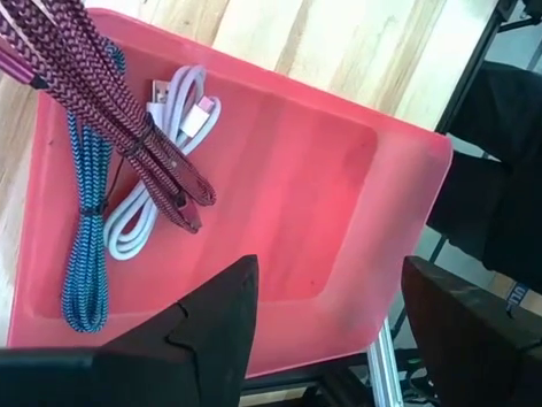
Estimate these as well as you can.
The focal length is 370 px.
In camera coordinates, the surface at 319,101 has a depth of 27.0 centimetres.
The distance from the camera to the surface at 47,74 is 12.0 centimetres.
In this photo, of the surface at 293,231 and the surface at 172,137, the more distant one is the surface at 293,231.
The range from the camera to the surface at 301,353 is 27.9 centimetres.
